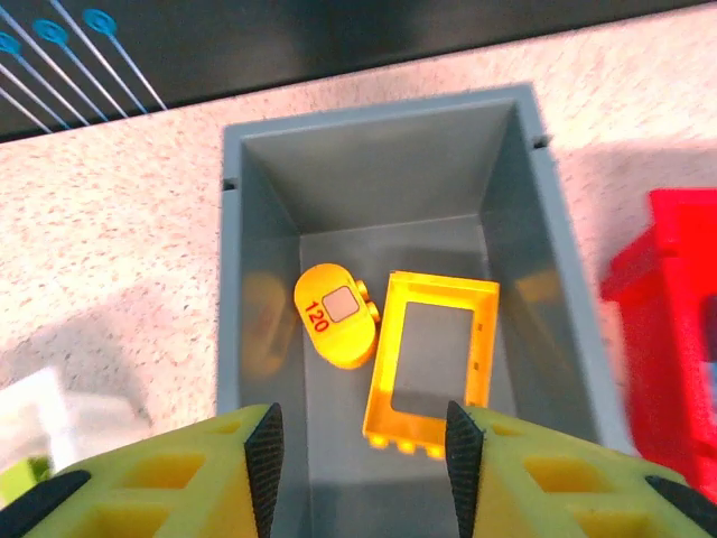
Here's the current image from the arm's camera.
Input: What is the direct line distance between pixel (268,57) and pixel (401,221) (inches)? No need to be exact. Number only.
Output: 7
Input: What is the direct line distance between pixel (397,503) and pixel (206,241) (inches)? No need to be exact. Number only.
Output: 9
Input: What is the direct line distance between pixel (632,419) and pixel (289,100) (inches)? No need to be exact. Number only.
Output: 13
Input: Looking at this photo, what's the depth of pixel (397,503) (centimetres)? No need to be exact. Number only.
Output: 25
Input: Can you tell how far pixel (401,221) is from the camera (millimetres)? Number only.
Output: 308
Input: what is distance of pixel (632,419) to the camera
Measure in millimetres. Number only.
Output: 248
